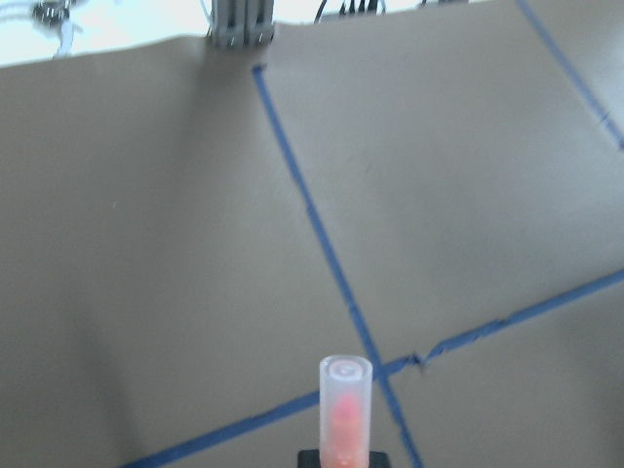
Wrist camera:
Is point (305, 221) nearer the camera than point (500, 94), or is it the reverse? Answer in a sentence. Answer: Point (305, 221) is closest.
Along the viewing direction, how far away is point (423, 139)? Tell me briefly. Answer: Maybe 19.6 inches.
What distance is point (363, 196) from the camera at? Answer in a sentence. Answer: Its depth is about 17.8 inches.
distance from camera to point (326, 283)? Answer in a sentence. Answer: Its depth is about 16.0 inches.
